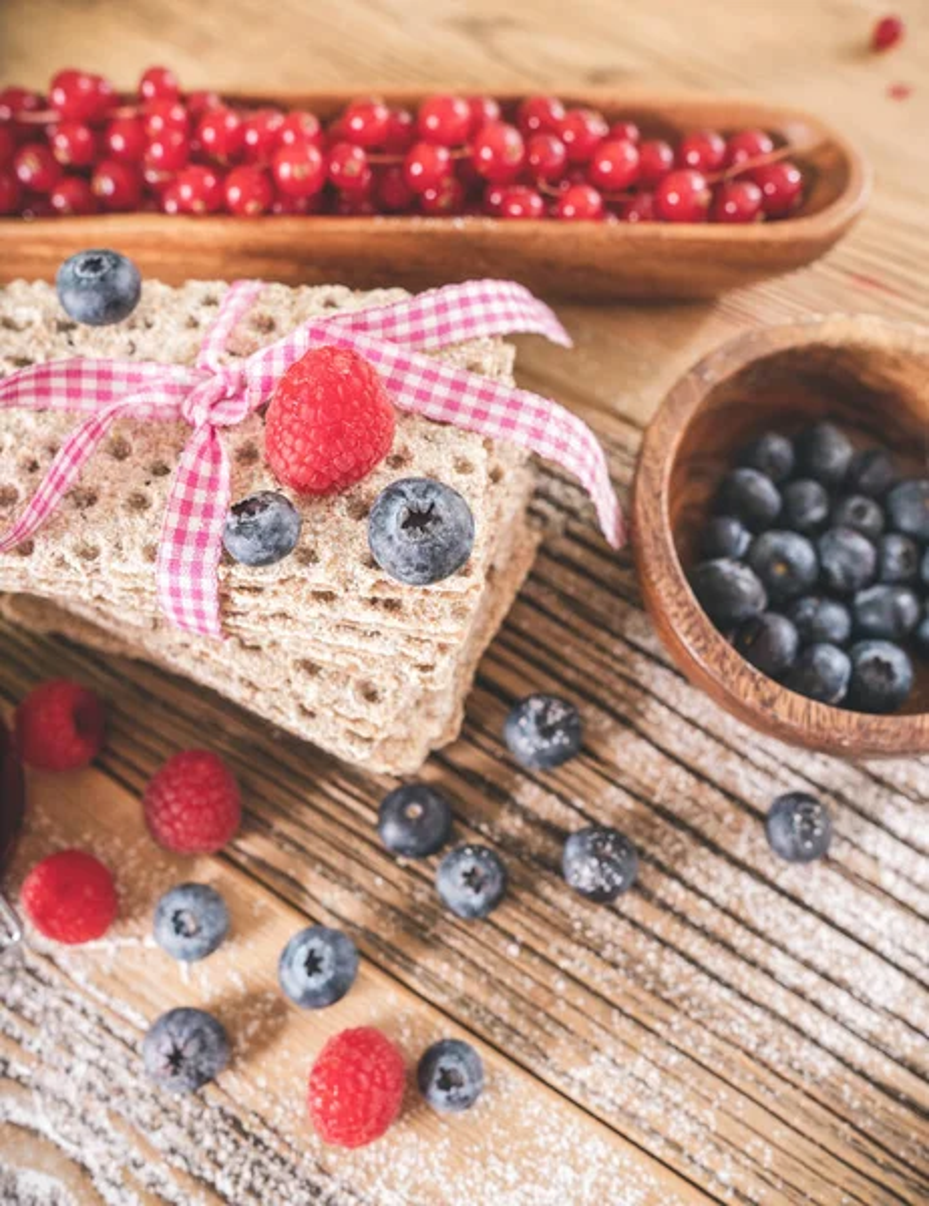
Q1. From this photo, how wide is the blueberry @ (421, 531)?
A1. 0.6 in

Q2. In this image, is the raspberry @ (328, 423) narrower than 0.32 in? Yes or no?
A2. No

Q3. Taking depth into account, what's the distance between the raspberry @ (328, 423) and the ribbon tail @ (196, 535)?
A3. 1.1 in

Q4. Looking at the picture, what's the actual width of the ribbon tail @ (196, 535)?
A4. 0.4 in

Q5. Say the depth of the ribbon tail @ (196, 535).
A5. 10.4 in

